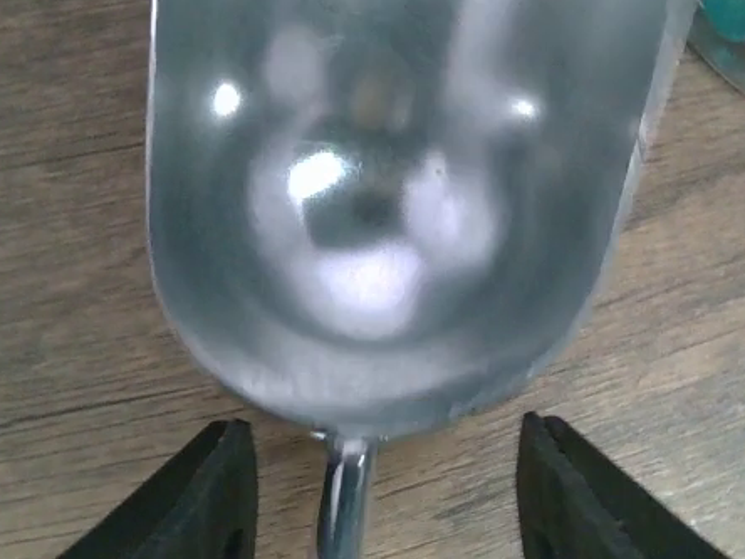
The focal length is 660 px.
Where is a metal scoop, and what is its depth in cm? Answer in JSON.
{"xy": [423, 10], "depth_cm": 11.4}
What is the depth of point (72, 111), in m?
0.114
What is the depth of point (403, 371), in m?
0.114
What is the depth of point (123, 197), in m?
0.115
